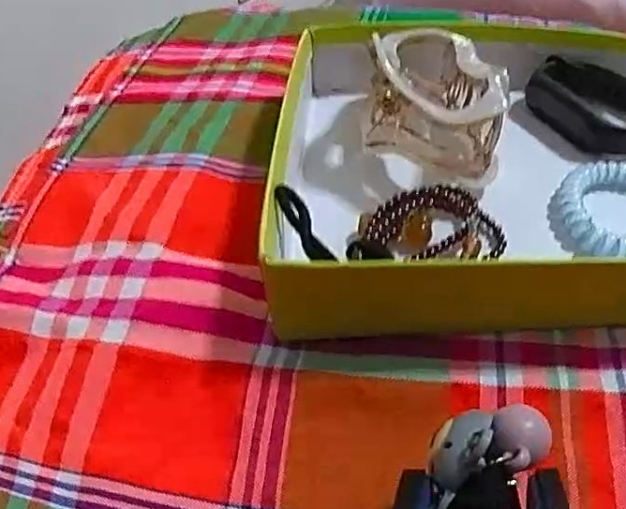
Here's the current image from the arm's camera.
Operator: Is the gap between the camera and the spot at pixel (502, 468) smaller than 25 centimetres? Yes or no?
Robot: yes
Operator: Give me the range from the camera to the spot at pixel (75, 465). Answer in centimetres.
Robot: Somewhere near 14.8 centimetres.
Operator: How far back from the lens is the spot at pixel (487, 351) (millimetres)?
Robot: The spot at pixel (487, 351) sits about 160 millimetres away.
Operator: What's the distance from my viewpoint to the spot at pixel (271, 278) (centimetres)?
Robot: Somewhere near 15.3 centimetres.
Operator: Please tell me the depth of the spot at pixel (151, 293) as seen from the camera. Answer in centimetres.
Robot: I'd estimate 18.6 centimetres.
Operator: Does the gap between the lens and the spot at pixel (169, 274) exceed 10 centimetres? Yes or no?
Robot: yes
